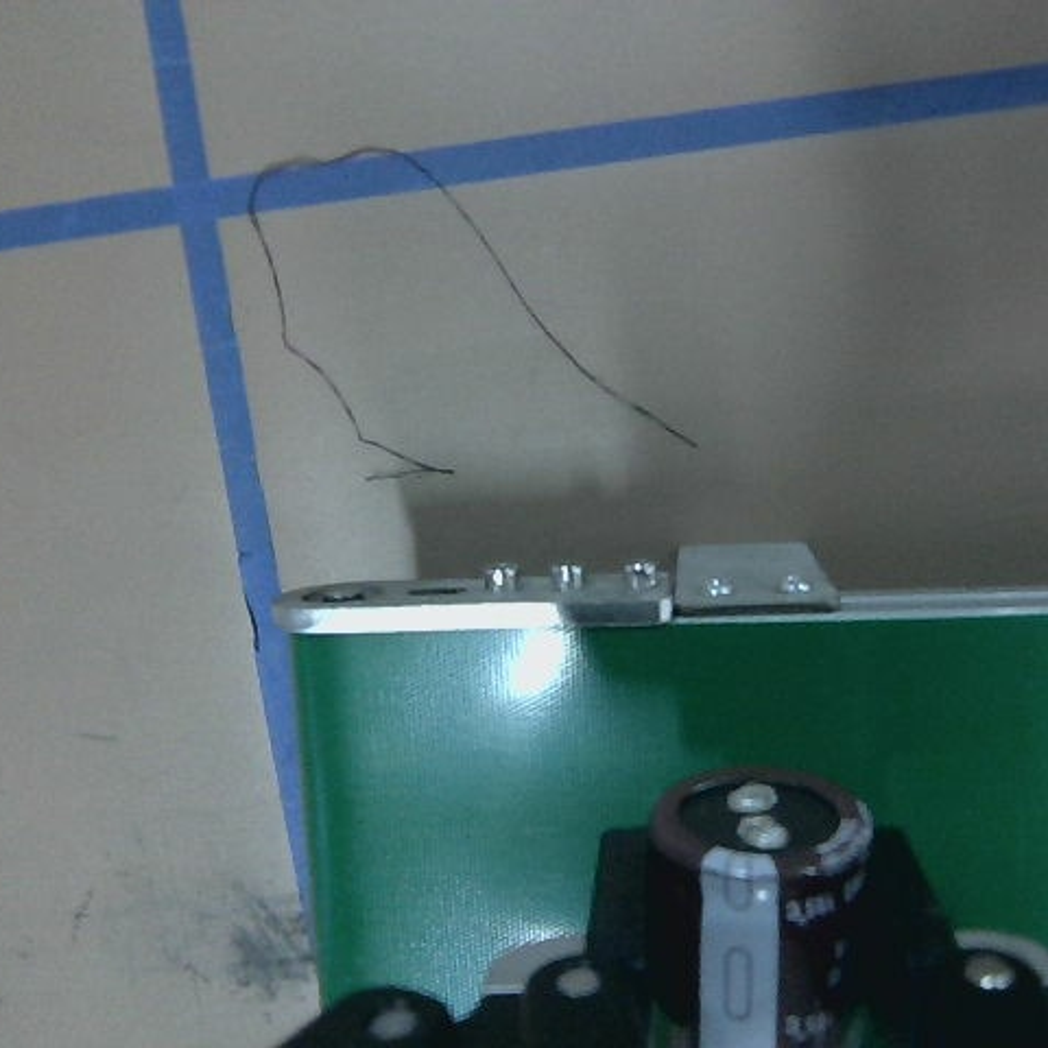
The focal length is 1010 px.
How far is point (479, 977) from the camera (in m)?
0.21
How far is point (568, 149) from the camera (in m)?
0.26
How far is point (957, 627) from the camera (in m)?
0.20
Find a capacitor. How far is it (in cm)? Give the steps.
Position in the image: (760, 850)
Opposite edges: (647, 908), (859, 908)
Size in the image = 859 - 647 = 212 px
Actual size: about 2.7 cm
Distance from the camera = focal length * actual size / size in the image = 1010 * 2.7 / 212 = 12.9 cm
